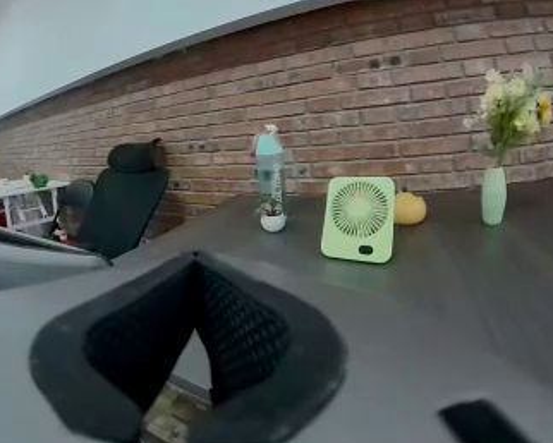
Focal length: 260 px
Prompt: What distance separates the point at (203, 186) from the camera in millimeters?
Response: 1132

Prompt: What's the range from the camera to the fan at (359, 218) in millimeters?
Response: 532

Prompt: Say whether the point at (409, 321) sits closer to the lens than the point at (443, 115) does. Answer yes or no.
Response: Yes.

